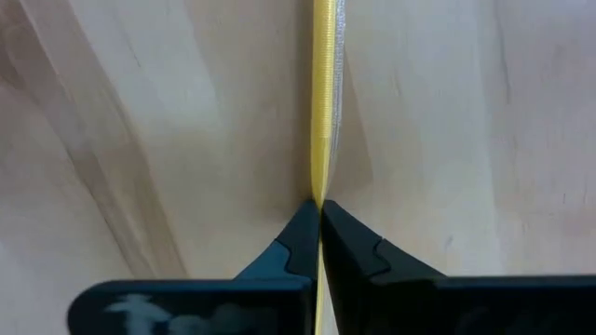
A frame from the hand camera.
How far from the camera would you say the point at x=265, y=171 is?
It's roughly 10.5 cm from the lens.
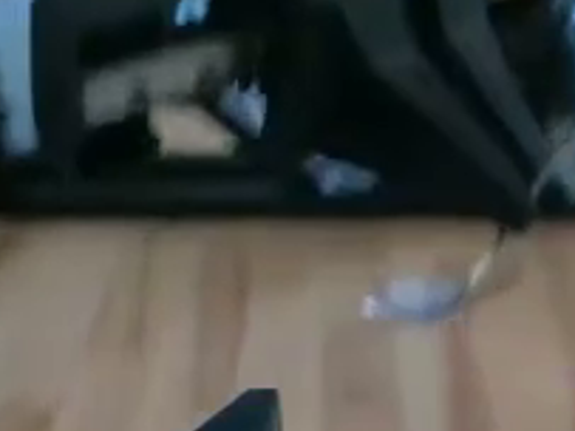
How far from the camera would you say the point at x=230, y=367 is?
It's roughly 50.7 cm from the lens.
